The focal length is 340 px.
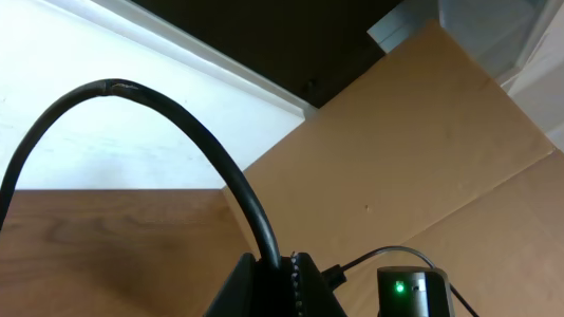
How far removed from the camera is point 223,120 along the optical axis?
2.455 ft

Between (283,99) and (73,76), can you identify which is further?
(283,99)

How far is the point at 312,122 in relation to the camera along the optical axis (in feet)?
3.20

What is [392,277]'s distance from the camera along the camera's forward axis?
0.35 m

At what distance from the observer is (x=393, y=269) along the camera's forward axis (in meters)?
0.36

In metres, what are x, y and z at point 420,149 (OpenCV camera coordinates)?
(0.339, -0.023, 0.842)

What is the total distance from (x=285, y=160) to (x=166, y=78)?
1.704ft

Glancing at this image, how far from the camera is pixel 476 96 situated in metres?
0.79

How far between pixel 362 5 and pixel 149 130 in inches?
23.51

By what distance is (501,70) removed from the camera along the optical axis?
218.1cm

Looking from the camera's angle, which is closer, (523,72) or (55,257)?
(55,257)

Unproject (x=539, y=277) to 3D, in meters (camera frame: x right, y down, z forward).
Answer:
(0.537, 0.248, 0.724)

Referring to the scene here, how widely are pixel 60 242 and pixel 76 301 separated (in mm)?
105

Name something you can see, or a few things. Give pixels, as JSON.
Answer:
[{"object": "thick arm cable", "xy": [148, 103]}]

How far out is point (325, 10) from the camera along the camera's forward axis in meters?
0.80

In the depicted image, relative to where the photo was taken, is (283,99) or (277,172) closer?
(283,99)

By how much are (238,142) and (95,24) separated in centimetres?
50.5

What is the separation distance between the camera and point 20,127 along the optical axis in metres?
0.46
